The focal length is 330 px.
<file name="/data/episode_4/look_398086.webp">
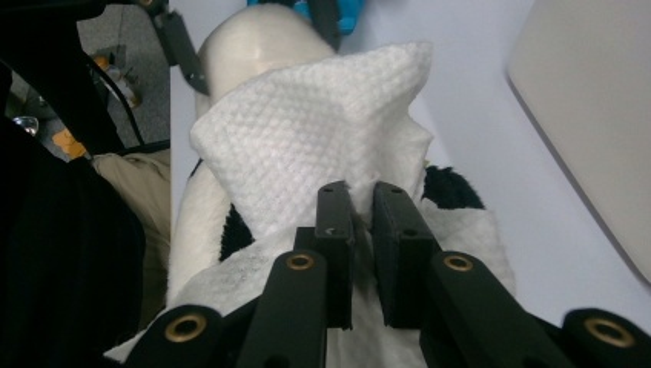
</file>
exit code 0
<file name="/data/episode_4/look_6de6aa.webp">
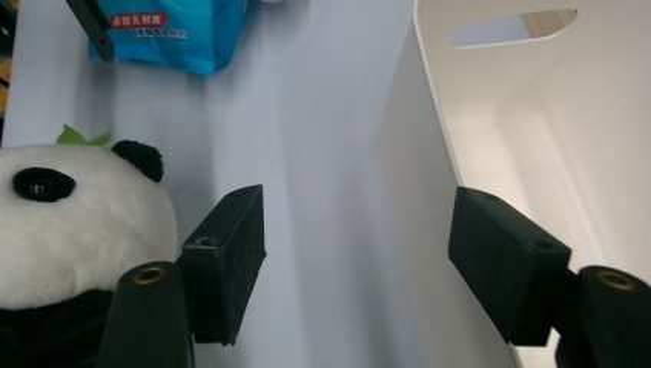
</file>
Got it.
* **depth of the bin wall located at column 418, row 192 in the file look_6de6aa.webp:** 19.1 centimeters.
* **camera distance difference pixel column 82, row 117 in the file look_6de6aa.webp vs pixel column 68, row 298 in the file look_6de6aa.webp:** 13.3 centimeters.
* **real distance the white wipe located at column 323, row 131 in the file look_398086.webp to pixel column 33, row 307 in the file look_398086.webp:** 29.4 centimeters.
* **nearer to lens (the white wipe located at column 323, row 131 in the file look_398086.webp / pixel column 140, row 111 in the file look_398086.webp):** The white wipe located at column 323, row 131 in the file look_398086.webp.
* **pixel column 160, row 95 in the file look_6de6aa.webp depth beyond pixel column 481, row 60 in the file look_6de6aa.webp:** 6.5 centimeters.
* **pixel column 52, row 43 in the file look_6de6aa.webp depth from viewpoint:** 32.2 centimeters.
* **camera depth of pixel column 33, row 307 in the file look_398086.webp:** 26.0 centimeters.
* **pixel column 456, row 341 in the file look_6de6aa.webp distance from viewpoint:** 16.8 centimeters.
